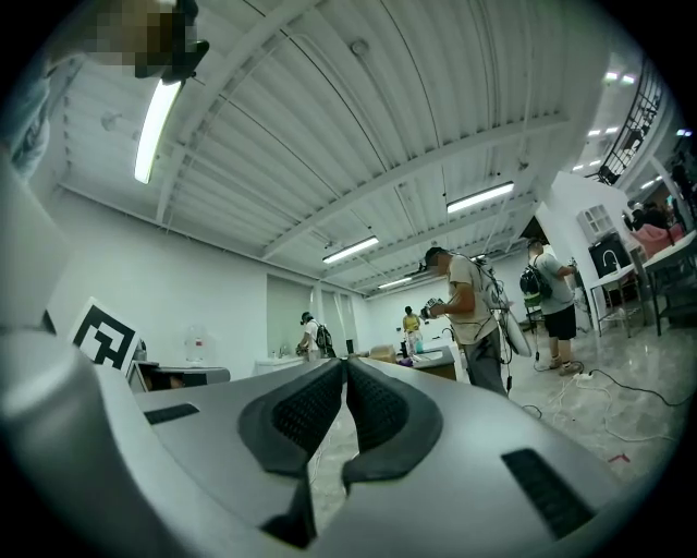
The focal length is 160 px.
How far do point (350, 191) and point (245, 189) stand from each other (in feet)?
4.526

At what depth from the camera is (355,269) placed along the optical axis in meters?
4.461

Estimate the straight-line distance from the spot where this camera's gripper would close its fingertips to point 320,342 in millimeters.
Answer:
2911

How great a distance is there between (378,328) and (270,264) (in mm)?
3604

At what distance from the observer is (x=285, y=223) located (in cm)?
251.6

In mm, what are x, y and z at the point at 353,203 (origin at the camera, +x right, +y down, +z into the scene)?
(96, -953, 2051)

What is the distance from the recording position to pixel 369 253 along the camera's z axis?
3.849 metres

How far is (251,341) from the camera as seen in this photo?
2.499 metres

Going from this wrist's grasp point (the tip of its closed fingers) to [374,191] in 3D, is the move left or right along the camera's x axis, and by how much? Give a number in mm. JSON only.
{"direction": "right", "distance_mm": 355}

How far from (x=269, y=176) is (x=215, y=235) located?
1516 millimetres

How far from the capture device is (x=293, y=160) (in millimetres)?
1559

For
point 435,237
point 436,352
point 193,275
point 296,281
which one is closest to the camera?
point 436,352

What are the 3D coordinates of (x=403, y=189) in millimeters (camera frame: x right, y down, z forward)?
(828, -1251, 2139)

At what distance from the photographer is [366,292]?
16.984ft

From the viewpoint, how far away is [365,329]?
4843 mm

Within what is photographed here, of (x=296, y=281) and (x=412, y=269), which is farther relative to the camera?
(x=412, y=269)

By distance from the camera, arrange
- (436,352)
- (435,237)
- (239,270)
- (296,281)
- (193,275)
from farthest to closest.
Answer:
1. (296,281)
2. (435,237)
3. (239,270)
4. (193,275)
5. (436,352)

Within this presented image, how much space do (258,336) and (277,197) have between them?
232.7cm

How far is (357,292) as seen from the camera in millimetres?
5236

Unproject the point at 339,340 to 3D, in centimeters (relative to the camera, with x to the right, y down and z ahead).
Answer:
(-19.7, 186.4, 452.0)

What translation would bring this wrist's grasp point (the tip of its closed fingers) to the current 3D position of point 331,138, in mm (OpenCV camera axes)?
(-142, -1459, 1290)

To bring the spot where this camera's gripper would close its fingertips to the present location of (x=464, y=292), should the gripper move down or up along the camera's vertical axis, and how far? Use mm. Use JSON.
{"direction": "down", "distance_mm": 65}

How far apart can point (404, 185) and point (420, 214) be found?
0.825 meters

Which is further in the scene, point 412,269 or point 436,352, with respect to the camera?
point 412,269

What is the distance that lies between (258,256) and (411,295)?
415.1 cm

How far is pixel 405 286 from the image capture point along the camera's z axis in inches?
188.04

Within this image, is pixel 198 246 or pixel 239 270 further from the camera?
pixel 239 270
